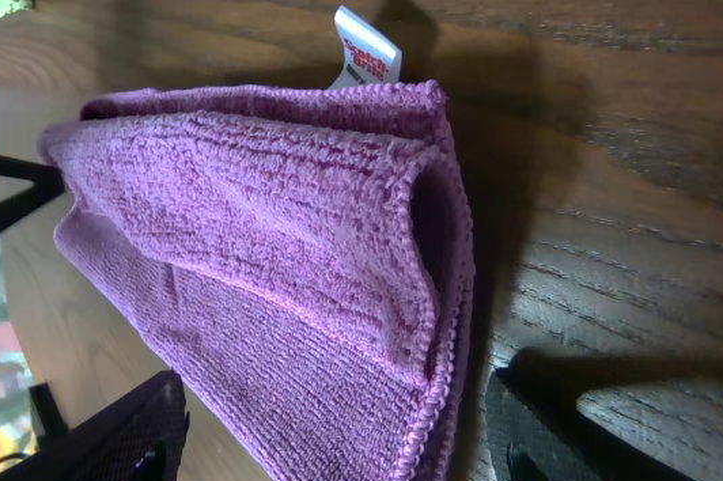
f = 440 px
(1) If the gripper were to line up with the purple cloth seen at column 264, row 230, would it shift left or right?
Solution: It's left for the purple cloth seen at column 264, row 230.
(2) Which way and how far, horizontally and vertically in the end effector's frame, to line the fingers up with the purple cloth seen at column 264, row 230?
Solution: The gripper should go 0.8 in to the left and 0.8 in up.
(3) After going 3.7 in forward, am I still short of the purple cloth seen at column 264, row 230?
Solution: no
